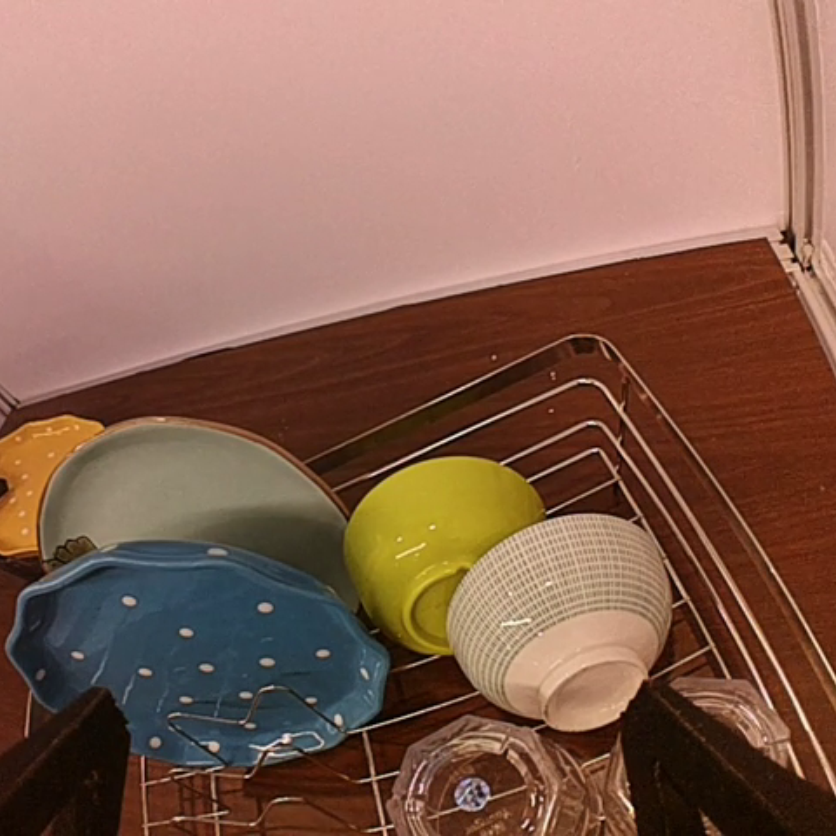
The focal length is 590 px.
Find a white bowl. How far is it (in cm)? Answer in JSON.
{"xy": [558, 619], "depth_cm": 21.9}
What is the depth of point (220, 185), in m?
0.55
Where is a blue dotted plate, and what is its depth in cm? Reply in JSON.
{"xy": [182, 627], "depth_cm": 26.0}
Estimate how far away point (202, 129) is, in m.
0.51
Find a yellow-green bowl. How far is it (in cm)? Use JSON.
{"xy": [441, 512], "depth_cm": 27.0}
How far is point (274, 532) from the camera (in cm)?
31.2
